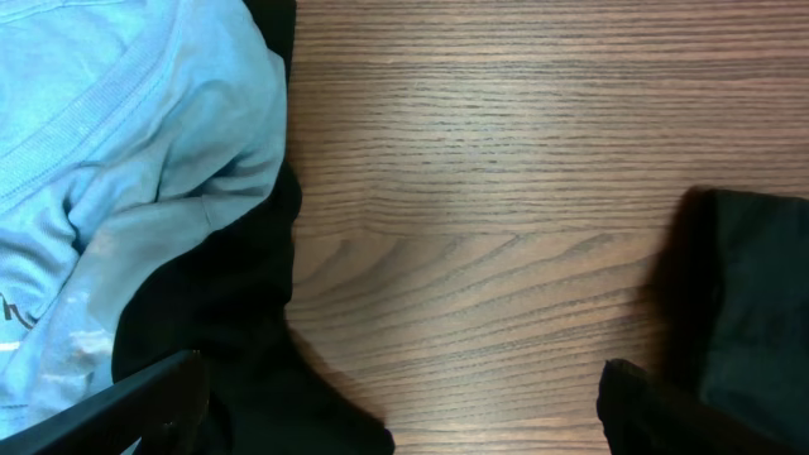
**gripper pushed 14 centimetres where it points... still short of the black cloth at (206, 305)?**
No

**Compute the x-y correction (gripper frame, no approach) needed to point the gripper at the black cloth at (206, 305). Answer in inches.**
left by 4 / down by 2

